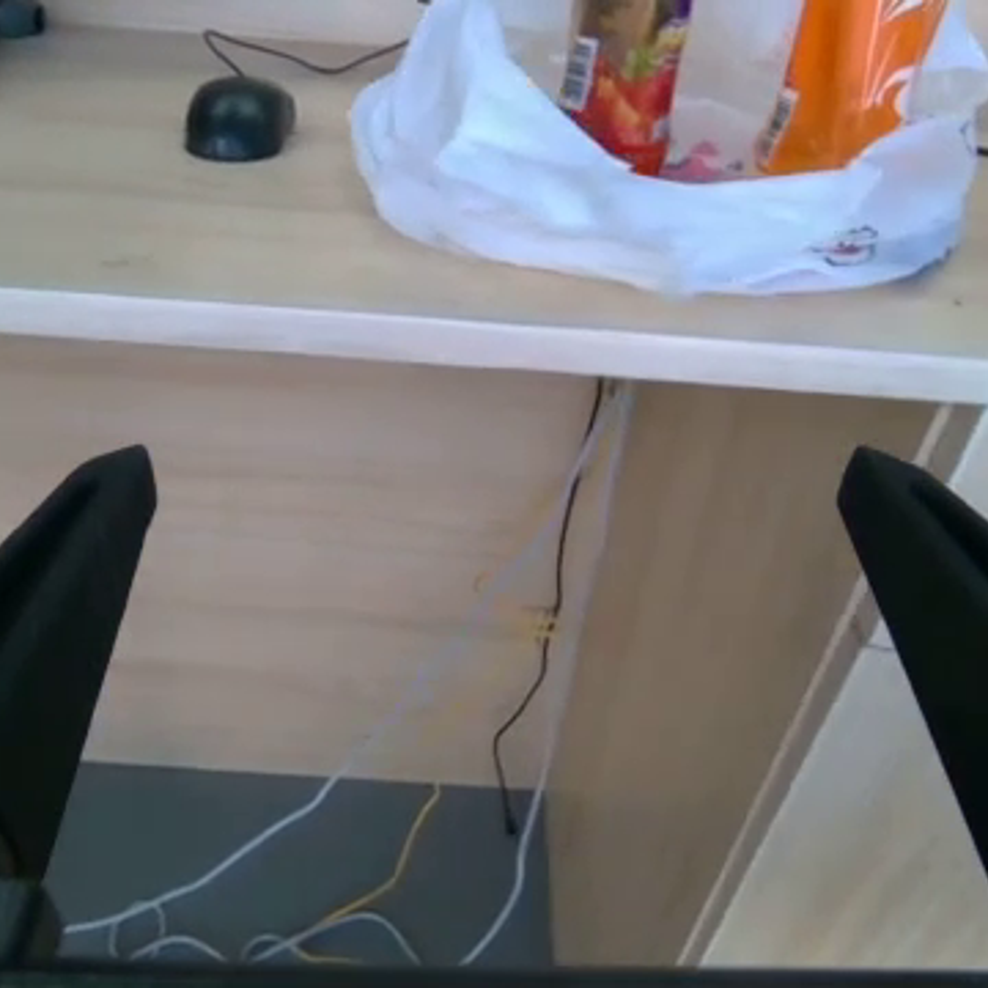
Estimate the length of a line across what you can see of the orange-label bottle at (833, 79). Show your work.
True size: about 5.5 cm
Opposite edges: (792, 66), (907, 104)
Size in pixels = sqrt((907 - 792)^2 + (104 - 66)^2) = 121 px
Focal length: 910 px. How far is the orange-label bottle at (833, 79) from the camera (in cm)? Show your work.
Distance from the camera = focal length * true size / size in pixels = 910 * 5.5 / 121 = 41.4 cm
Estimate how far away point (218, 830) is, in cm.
121.3
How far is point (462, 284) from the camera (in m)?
0.36
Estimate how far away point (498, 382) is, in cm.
89.1
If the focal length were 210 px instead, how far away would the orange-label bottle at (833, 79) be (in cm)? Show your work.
Distance from the camera = focal length * true size / size in pixels = 210 * 5.5 / 121 = 9.5 cm
